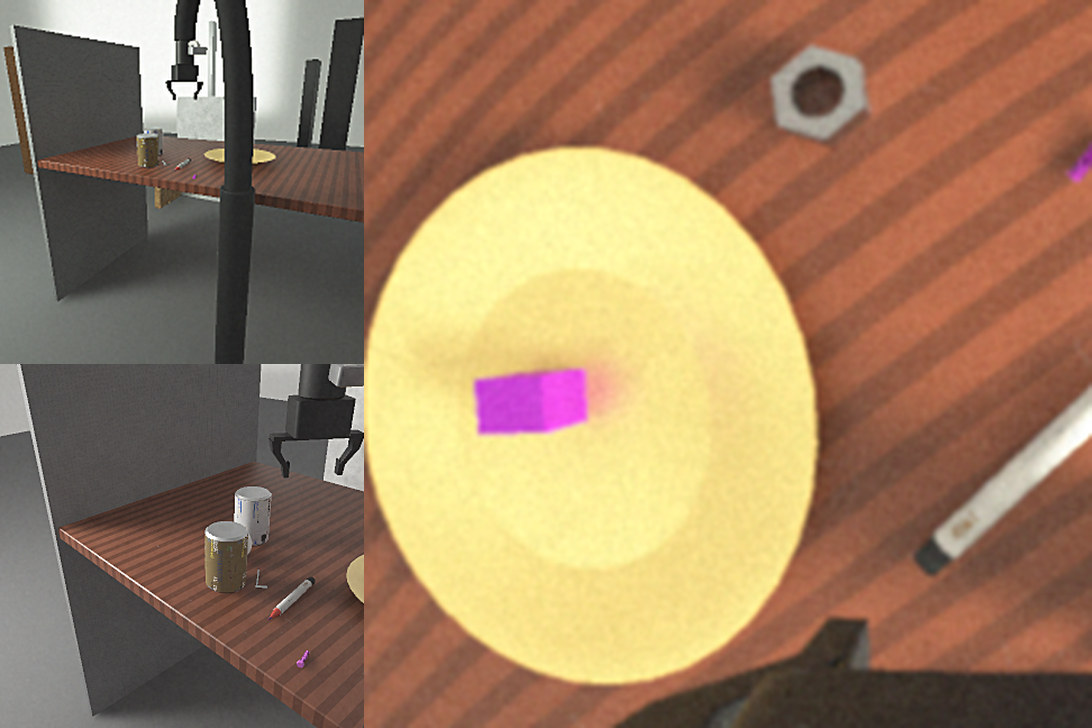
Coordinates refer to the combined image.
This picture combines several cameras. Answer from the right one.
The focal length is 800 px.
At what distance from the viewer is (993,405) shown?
0.339m

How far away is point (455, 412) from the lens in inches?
16.77

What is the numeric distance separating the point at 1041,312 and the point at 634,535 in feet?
0.735

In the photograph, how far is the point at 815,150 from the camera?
1.175 feet

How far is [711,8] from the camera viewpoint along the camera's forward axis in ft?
1.218

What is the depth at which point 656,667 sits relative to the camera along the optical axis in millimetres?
377

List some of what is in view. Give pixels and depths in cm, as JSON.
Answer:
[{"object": "plate", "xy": [656, 444], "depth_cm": 38.8}, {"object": "block", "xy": [530, 402], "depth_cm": 36.2}, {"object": "marker", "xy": [1028, 467], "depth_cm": 32.1}, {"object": "nut", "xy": [815, 73], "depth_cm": 34.5}]

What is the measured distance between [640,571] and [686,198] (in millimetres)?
180

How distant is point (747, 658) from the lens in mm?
386

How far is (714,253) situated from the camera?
1.173 feet

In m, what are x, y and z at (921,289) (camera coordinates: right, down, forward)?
(0.085, -0.034, 0.346)

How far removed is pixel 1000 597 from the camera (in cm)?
34.3

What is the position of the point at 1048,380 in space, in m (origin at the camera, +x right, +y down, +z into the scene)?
(0.140, 0.006, 0.330)
